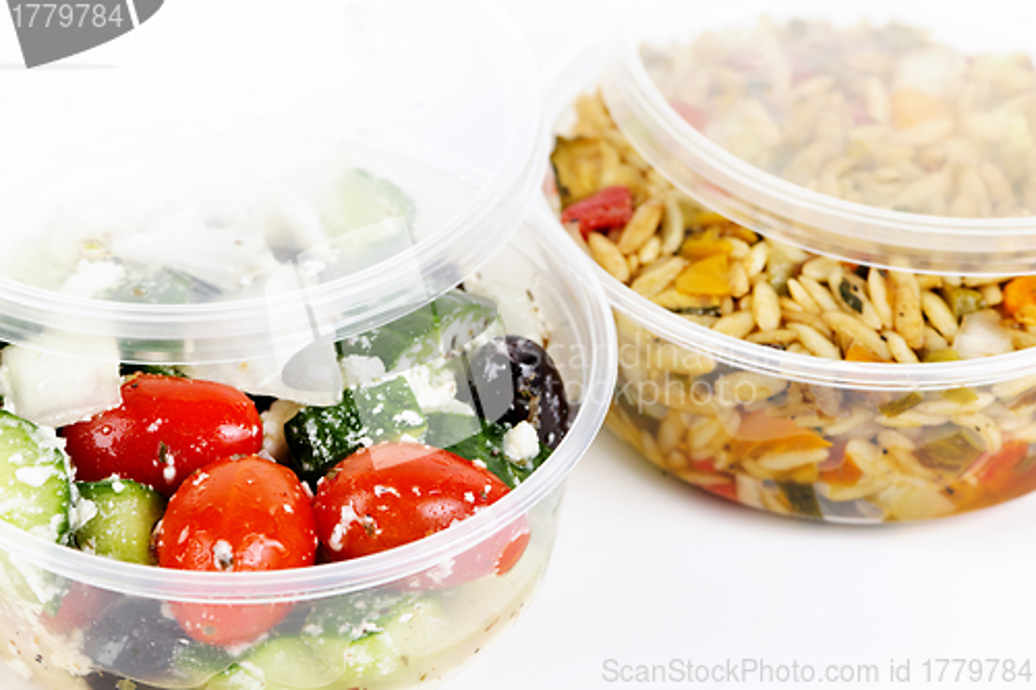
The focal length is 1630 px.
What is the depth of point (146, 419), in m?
0.251
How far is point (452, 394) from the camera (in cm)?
26.5
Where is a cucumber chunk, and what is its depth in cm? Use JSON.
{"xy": [425, 332], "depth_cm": 26.1}
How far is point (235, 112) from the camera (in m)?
0.308
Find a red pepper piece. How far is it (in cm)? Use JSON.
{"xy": [601, 210], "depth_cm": 31.0}
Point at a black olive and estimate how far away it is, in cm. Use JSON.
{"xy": [516, 386], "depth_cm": 26.9}
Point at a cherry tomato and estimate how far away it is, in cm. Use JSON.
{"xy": [164, 432], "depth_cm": 25.1}
